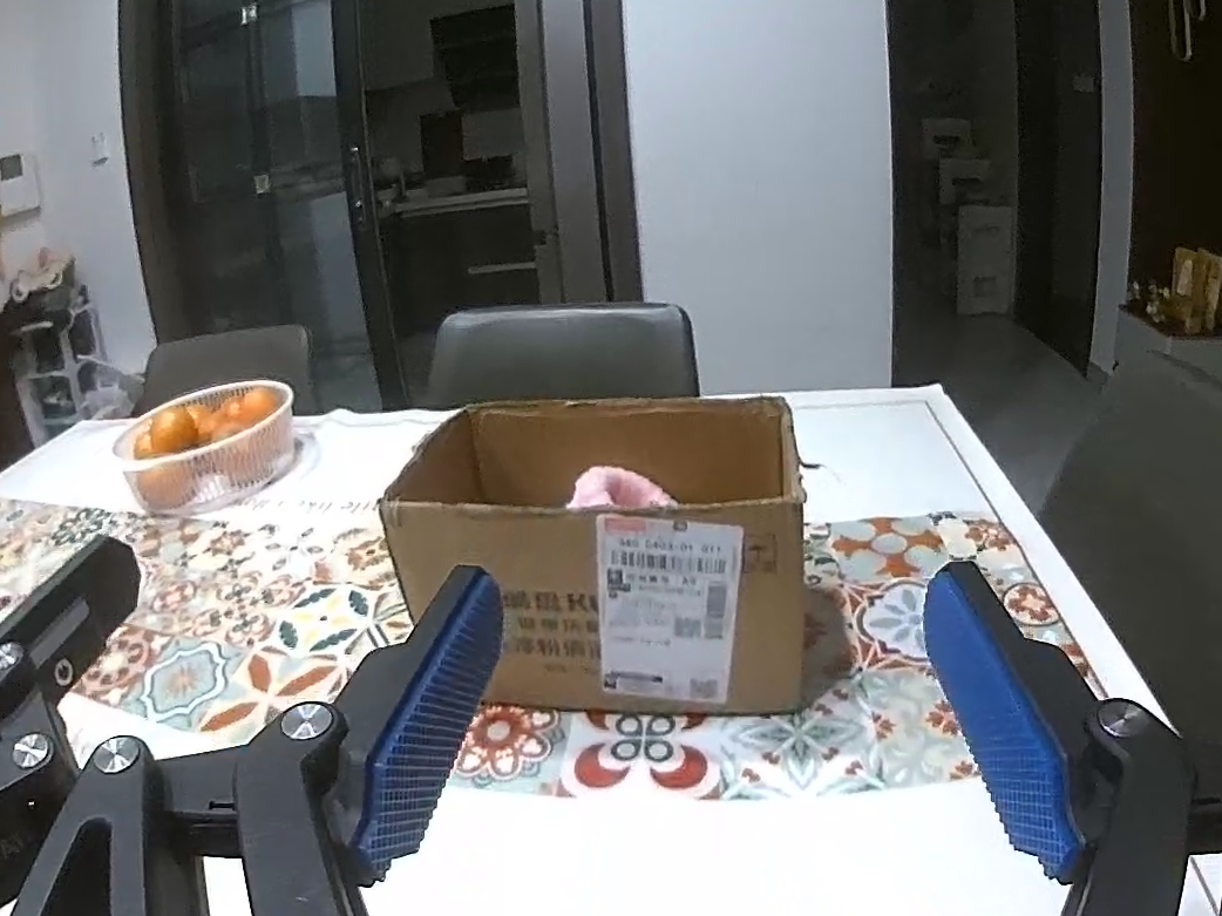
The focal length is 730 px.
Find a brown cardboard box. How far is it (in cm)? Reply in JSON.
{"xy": [547, 548], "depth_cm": 35.9}
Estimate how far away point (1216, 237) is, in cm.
222.8
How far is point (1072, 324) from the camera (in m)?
2.919
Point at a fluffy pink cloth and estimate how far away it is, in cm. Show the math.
Pixel: (605, 484)
Edge pixels: (573, 488), (658, 486)
Apparent size = sqrt((658 - 573)^2 + (488 - 486)^2) = 85 px
True size ≈ 5.8 cm
Distance = focal length * true size / apparent size = 730 * 5.8 / 85 = 49.8 cm
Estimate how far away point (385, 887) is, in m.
0.276
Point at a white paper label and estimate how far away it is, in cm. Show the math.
Pixel: (664, 575)
Edge pixels: (601, 604), (734, 616)
Apparent size = sqrt((734 - 601)^2 + (616 - 604)^2) = 134 px
True size ≈ 7.1 cm
Distance = focal length * true size / apparent size = 730 * 7.1 / 134 = 38.7 cm
